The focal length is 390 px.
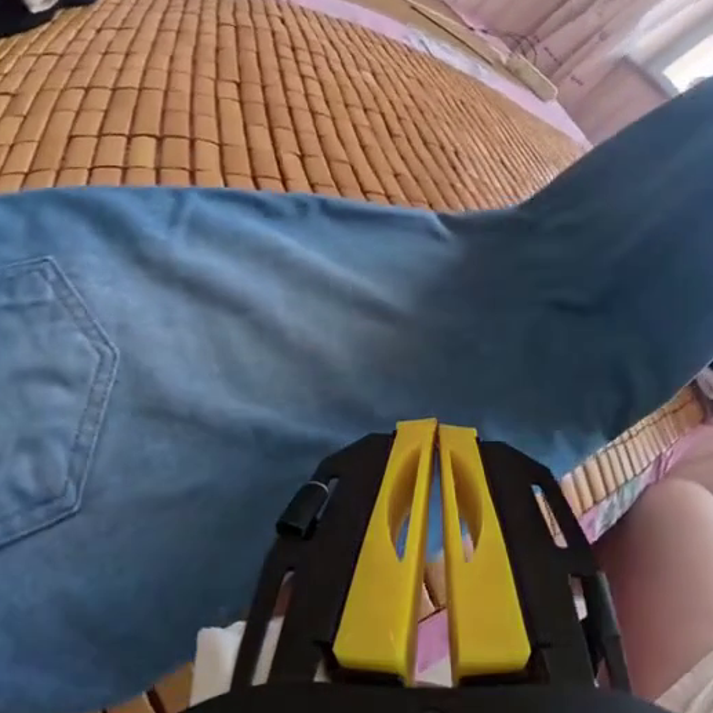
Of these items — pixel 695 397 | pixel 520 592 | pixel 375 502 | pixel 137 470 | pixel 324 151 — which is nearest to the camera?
pixel 520 592

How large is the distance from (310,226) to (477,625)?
267mm

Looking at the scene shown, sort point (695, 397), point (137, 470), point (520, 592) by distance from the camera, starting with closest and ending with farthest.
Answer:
point (520, 592), point (137, 470), point (695, 397)

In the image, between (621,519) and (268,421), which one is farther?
(621,519)

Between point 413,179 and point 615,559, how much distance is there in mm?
475

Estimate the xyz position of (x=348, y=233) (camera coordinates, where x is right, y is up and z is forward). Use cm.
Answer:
(-0.8, 9.1, 28.7)

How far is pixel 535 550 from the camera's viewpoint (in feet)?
0.221

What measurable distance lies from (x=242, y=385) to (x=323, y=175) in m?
0.213

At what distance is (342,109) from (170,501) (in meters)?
0.421

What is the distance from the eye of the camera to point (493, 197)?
45.3 centimetres

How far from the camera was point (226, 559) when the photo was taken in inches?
6.20

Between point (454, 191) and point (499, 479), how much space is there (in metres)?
0.401

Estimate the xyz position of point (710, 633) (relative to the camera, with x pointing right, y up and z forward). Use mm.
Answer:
(283, -223, 171)

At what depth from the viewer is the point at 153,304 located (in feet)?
0.643

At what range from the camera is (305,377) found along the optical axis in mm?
219

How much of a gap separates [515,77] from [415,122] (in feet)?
2.807

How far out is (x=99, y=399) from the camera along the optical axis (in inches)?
6.39

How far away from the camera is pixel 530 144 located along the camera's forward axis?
0.665 metres

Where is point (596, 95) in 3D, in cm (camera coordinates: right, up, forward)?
(96.7, 122.4, 131.9)

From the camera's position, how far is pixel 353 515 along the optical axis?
0.275ft

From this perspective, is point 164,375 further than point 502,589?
Yes

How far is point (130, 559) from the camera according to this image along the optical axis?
0.138m

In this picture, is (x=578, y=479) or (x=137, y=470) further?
(x=578, y=479)
